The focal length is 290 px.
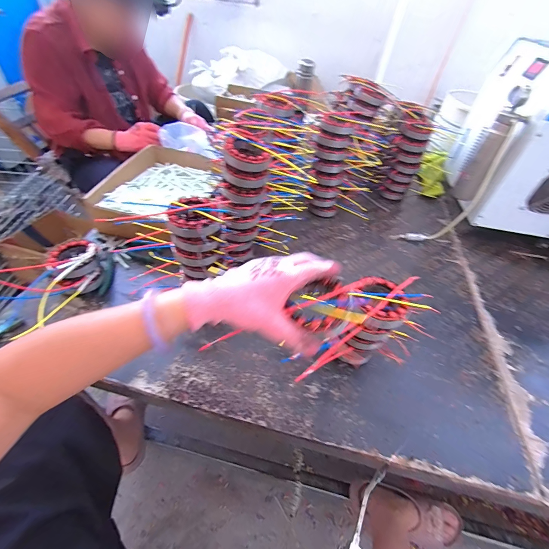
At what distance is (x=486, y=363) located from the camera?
544 millimetres

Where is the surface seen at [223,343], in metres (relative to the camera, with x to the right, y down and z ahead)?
(-0.094, 0.126, 0.526)

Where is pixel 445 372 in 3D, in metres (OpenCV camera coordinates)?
(0.315, 0.180, 0.530)

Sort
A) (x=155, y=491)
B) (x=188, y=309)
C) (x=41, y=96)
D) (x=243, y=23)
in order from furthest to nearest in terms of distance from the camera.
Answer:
(x=243, y=23)
(x=41, y=96)
(x=155, y=491)
(x=188, y=309)

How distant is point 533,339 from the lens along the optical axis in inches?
23.65

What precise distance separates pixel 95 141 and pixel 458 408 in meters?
1.16

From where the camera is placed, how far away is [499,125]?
0.67 m

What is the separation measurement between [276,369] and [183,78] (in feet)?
6.33

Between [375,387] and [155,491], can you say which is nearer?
[375,387]

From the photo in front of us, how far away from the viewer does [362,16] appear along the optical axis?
1556 millimetres

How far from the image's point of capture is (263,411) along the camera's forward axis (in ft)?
1.47

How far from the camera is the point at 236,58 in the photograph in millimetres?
1379

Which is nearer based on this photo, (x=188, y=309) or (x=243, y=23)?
(x=188, y=309)

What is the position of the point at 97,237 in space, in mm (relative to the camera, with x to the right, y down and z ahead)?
(-413, -87, 672)

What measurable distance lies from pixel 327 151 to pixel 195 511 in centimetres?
102.0

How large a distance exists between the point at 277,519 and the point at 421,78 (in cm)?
173.1

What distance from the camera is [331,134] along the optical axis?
27.84 inches

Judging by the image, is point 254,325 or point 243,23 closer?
point 254,325

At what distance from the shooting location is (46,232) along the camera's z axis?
3.899 feet

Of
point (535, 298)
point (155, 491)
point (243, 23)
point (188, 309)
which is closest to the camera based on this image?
point (188, 309)

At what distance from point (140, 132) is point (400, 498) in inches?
46.51

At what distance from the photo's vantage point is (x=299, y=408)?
0.46 metres

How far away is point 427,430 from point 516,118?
2.245 feet
